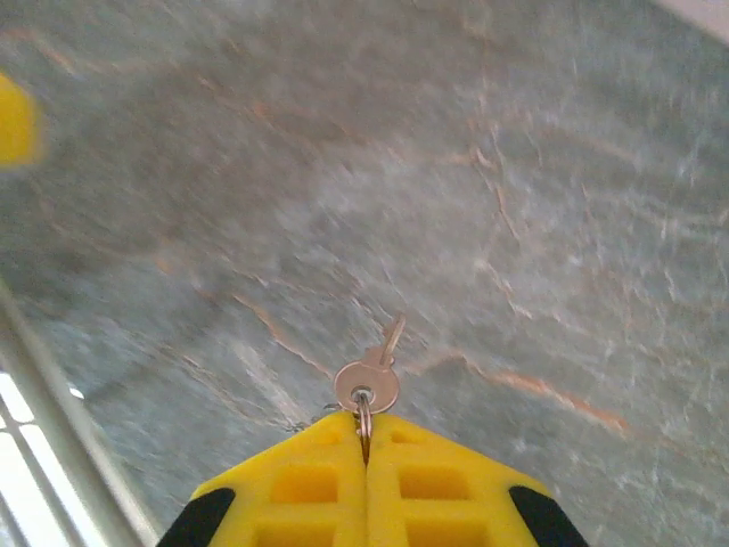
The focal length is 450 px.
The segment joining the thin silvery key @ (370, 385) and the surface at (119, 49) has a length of 30.1 cm.
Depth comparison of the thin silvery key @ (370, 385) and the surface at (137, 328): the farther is the surface at (137, 328).
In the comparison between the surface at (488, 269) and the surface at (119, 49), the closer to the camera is the surface at (488, 269).
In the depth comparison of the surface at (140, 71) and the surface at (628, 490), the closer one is the surface at (628, 490).
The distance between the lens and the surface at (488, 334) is 19.6 cm.
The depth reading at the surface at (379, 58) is 23.4 cm.
